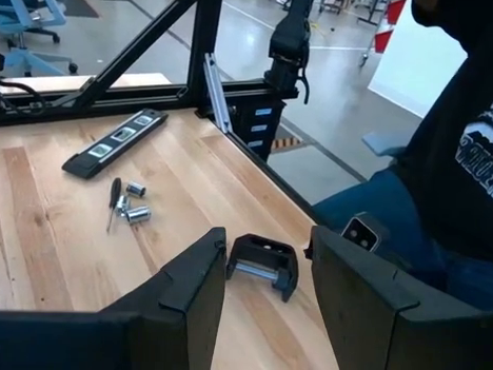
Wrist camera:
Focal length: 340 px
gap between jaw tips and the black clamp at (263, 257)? ~0.281 metres
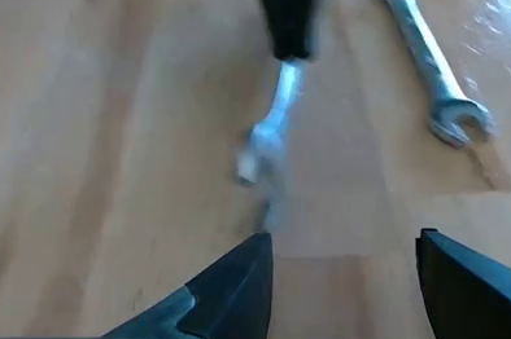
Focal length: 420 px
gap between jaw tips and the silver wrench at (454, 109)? ~0.079 metres
